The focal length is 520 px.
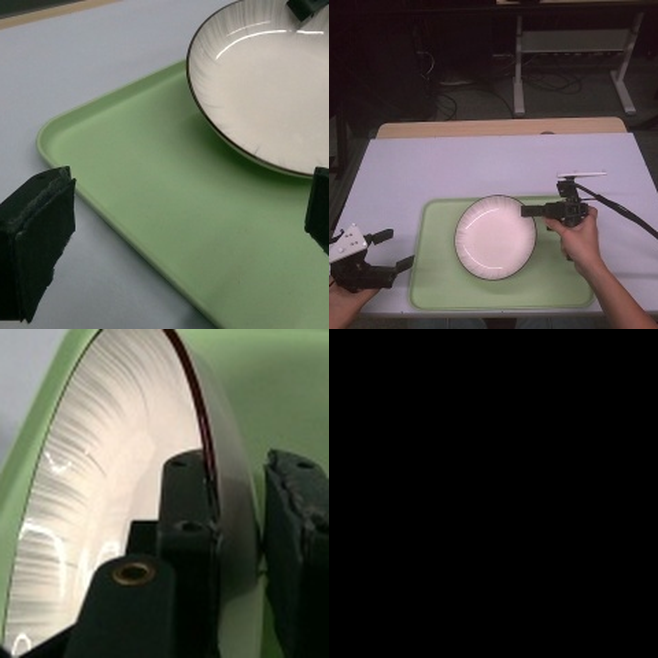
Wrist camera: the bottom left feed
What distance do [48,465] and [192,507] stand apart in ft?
0.504

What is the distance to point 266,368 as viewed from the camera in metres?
0.207

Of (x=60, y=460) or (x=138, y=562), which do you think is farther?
(x=60, y=460)

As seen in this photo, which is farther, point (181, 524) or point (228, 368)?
point (228, 368)

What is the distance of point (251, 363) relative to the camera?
0.214m

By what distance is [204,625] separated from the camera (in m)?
0.076

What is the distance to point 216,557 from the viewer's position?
7.7cm

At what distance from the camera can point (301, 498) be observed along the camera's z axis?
8.2cm

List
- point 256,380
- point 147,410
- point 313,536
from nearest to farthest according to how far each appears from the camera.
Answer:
point 313,536, point 147,410, point 256,380

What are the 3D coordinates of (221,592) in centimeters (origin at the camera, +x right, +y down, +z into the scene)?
(0.9, 1.5, 8.0)

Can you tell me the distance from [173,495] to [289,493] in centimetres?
1.9

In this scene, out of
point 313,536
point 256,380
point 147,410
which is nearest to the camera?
point 313,536

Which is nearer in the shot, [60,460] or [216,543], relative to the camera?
[216,543]

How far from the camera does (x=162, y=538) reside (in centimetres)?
7.7

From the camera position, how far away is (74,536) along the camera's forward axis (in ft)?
0.747

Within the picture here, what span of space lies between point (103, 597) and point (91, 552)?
0.520 ft

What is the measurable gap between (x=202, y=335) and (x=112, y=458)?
8.0 centimetres

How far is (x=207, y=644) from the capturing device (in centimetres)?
7.7

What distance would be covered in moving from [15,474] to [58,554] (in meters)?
0.121

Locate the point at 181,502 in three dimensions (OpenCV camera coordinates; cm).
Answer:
(0.3, 0.1, 8.4)

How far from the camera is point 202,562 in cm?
7.4

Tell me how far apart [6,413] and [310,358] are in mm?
258

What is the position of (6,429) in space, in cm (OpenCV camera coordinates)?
(-11.4, -4.7, 37.5)
